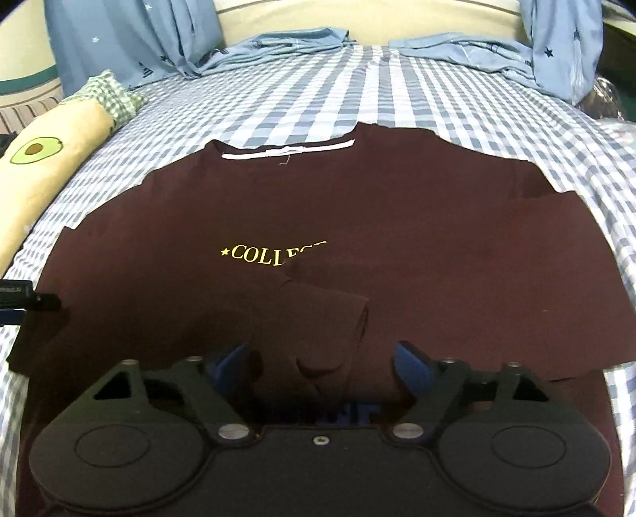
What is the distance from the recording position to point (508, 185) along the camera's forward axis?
0.848 ft

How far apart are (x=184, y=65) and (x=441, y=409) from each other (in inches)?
46.51

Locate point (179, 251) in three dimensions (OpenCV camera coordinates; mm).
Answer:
(-137, -23, 262)

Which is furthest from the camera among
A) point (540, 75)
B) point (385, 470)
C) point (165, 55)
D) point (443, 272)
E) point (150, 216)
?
point (165, 55)

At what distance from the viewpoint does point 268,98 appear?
0.522m

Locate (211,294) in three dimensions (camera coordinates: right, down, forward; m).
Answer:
(-0.088, 0.015, 0.224)

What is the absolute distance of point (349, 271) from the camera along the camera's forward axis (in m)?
0.221

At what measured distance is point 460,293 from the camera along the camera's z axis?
0.644ft

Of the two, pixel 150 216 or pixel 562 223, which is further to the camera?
pixel 150 216

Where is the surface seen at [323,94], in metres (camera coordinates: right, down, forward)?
(0.000, -0.347, 0.499)

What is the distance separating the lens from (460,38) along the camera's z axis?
671 mm

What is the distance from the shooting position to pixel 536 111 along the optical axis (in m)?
0.443

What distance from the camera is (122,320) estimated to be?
0.704ft

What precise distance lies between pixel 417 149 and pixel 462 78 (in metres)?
0.463

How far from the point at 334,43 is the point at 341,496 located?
1113 millimetres

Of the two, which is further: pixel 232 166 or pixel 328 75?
pixel 328 75

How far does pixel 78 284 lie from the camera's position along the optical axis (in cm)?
24.1

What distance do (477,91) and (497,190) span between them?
0.420 metres

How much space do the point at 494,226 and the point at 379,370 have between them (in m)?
0.167

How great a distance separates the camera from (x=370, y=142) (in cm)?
33.1

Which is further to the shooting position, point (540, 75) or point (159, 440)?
point (540, 75)

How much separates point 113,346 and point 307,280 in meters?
0.174

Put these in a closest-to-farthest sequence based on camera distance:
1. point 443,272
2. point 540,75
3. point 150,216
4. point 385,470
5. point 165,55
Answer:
point 385,470
point 443,272
point 150,216
point 540,75
point 165,55
